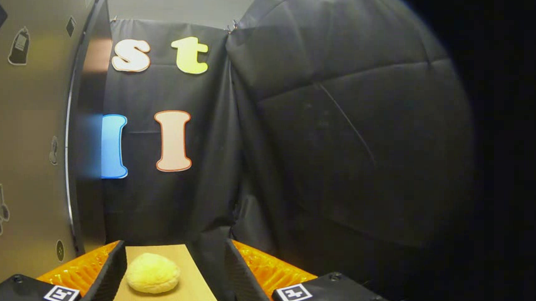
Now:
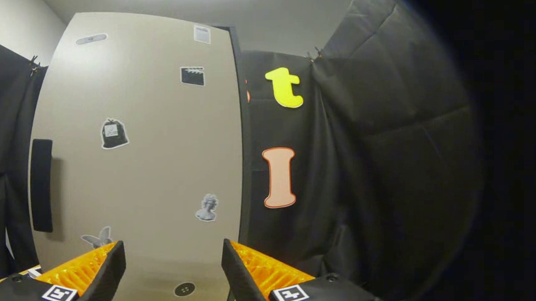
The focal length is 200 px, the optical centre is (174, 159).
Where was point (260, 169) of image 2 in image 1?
[153, 131]
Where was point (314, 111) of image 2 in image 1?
[221, 78]
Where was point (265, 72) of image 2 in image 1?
[172, 41]
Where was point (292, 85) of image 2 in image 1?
[199, 53]
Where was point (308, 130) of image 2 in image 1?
[211, 96]
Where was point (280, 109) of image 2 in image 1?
[181, 75]
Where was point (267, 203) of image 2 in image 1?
[159, 166]
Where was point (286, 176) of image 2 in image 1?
[180, 139]
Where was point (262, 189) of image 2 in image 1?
[155, 151]
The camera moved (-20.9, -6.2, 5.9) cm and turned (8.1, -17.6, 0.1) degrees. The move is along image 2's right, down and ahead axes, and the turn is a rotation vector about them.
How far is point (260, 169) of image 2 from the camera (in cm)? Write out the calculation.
In image 1: (153, 131)
Lens distortion: too large to triangulate
Depth ≈ 84.3 cm
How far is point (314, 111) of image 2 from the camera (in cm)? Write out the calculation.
In image 1: (221, 78)
Lens distortion: too large to triangulate
Depth ≈ 84.1 cm
